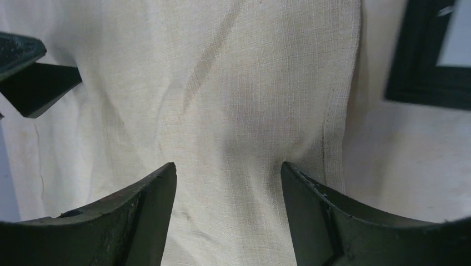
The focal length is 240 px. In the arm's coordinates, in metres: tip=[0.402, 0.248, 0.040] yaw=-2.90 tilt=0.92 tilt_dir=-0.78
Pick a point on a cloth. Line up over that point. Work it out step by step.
Cloth: pixel (211, 93)
Going straight down, the gripper lands at: (247, 161)
Offset right in the image ≈ -0.030 m
Offset up in the image ≈ 0.046 m
Image right, in the arm's axes = (cos(yaw), sin(yaw)) = (cos(-2.90), sin(-2.90)) = (-0.971, -0.239)
Image up, in the arm's axes = (-sin(yaw), cos(yaw)) = (0.239, -0.971)
Move = offset right × image right + offset up × image up = -0.030 × (-0.971, -0.239) + 0.046 × (0.239, -0.971) = (0.040, -0.037) m
Target = tip + move = (0.402, 0.248) + (0.040, -0.037) = (0.442, 0.211) m
Length of the move = √(0.040² + (-0.037)²) = 0.054 m
Lined up already (within 0.02 m)? 0.054 ≥ 0.02, so no
